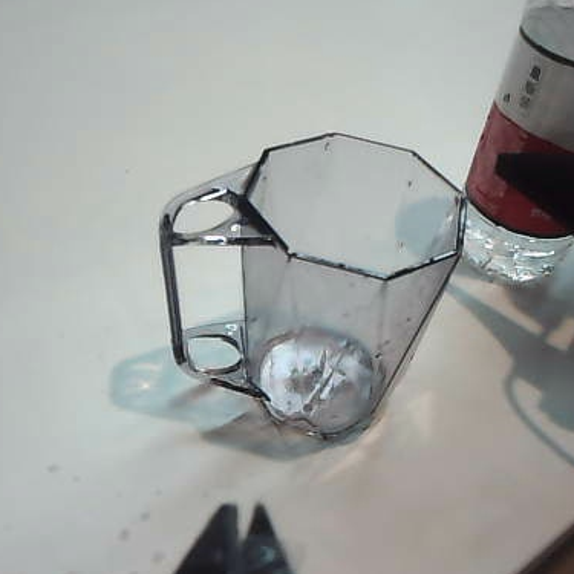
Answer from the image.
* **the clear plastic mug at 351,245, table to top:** 10.3 cm
